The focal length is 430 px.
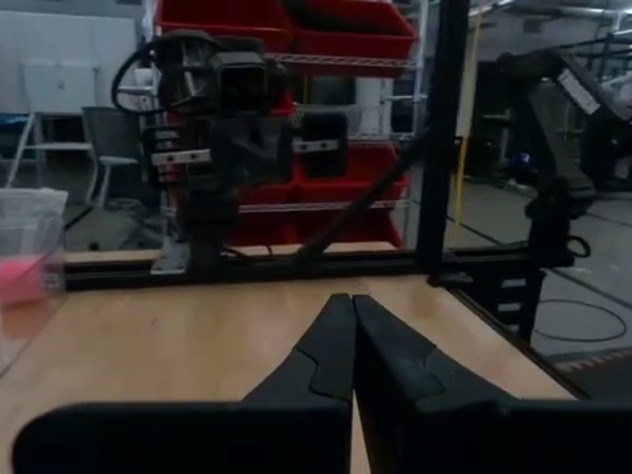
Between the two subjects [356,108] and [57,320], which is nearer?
[57,320]

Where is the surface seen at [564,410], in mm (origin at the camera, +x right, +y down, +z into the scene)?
(21, 14, 35)

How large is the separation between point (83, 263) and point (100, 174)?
2.507 m

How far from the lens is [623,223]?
4094 millimetres

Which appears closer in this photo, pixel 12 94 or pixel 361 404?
pixel 361 404

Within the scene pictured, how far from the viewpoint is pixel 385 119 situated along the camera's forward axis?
94.52 inches

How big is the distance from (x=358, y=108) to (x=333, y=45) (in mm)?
571

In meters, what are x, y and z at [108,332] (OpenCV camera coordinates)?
(-0.246, 0.113, 0.501)

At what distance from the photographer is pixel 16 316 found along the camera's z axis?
0.525 meters

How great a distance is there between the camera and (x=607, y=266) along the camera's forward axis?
293.7 centimetres

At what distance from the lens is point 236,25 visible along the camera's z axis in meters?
1.785

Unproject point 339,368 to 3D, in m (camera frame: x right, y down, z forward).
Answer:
(0.004, 0.021, 0.067)

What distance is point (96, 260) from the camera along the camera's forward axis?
719mm

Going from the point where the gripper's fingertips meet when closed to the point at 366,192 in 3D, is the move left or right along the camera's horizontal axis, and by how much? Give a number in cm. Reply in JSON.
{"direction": "right", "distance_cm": 7.0}

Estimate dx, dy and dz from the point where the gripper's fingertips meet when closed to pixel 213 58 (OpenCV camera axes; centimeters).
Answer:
(-10.5, -18.8, 29.1)

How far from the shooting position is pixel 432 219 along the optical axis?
0.680m

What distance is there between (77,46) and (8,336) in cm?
464.0

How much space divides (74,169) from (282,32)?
357.7 centimetres

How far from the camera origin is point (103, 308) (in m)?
0.562

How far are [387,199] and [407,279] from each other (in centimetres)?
145.0

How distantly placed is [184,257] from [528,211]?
0.606 metres

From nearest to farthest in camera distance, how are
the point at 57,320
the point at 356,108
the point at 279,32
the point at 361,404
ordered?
the point at 361,404 < the point at 57,320 < the point at 279,32 < the point at 356,108

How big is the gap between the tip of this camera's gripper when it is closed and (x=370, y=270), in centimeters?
59.3

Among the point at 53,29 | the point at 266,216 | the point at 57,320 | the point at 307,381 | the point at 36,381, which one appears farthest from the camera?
the point at 53,29

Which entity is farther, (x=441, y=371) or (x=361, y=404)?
(x=361, y=404)

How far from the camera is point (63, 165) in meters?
4.384

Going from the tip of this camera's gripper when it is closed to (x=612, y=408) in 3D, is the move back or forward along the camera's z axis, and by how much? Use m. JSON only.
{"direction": "back", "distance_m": 0.074}
